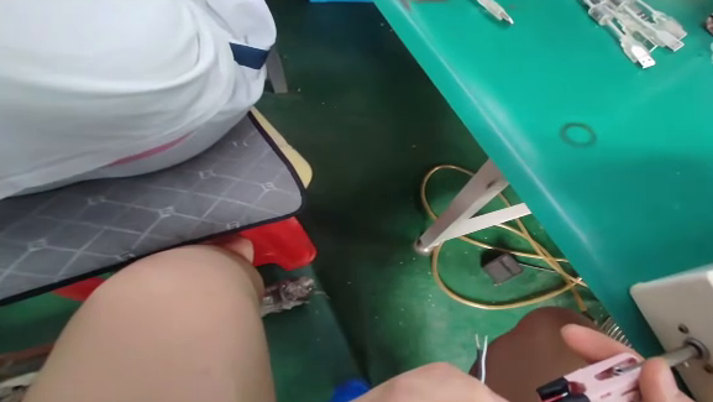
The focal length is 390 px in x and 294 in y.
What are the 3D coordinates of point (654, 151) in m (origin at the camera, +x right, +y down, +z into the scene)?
(0.235, -0.052, 0.258)

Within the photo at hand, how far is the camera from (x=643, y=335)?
193mm

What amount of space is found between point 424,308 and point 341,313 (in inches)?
7.72

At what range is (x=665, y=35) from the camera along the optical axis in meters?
0.329

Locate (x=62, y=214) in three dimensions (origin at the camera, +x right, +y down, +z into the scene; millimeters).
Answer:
(-307, 18, 520)

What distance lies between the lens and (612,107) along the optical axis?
0.285 meters

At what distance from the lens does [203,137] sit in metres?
0.501

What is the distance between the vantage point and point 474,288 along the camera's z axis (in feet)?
3.215

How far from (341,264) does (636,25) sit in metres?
0.895

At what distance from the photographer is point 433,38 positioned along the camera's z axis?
1.035ft

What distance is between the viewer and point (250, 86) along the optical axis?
51.8 cm

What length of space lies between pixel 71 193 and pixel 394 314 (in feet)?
2.274

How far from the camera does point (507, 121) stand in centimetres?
27.2

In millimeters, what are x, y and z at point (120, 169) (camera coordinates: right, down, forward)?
(-241, -45, 489)

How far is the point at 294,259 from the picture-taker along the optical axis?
38.52 inches
